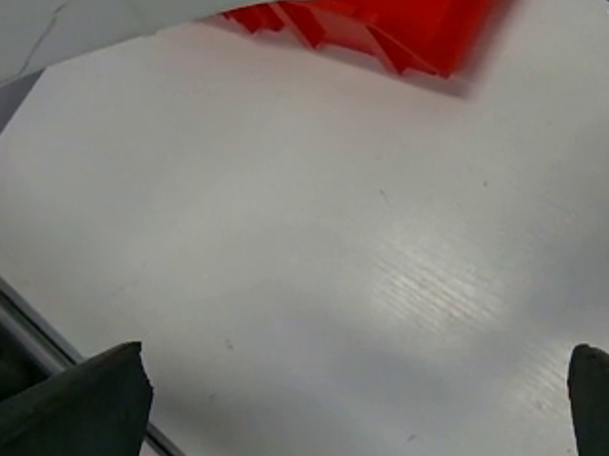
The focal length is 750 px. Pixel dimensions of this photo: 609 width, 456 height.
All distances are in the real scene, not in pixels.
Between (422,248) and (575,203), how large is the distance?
0.354 ft

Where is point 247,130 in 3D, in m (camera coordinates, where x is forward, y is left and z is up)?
(0.640, 0.047, 0.081)

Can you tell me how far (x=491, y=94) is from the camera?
0.537 m

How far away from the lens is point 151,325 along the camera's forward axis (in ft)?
2.011

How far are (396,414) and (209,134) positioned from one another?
303 mm

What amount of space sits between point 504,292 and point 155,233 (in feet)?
1.013

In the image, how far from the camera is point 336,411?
0.504 metres

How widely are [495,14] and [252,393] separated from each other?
33.5cm

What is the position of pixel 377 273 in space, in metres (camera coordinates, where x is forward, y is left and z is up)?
(0.528, -0.052, -0.033)

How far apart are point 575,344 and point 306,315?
0.193 metres

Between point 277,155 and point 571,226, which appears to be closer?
point 571,226

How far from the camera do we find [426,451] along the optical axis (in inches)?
18.20

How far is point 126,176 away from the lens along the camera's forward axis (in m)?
0.692

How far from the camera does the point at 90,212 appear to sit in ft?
2.287

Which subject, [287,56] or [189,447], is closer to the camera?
[189,447]

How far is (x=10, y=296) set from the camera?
2.328ft

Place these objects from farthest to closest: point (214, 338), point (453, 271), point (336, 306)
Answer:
point (214, 338), point (336, 306), point (453, 271)

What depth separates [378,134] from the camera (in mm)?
572

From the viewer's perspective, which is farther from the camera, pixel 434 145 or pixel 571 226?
pixel 434 145

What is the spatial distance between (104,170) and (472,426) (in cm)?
42.1

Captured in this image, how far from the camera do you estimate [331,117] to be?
601 millimetres

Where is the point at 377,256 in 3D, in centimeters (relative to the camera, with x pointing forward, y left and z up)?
(53.3, -5.2, -2.1)

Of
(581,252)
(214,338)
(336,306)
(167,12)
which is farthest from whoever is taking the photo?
(214,338)
